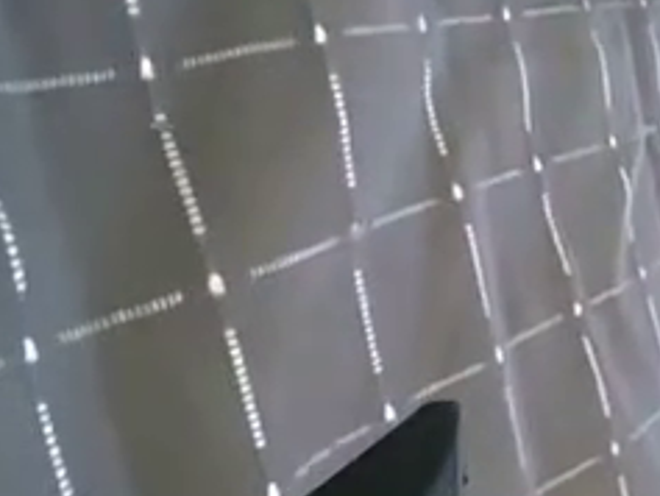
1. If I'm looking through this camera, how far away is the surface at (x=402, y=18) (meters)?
0.180 m.
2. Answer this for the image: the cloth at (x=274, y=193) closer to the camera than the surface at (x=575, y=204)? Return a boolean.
True
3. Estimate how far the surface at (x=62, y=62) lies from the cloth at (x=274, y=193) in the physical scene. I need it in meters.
0.039 m.
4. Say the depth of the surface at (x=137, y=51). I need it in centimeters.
14.3 cm.
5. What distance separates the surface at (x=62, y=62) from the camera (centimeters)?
13.5 cm.
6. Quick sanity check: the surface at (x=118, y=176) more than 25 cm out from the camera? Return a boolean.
False
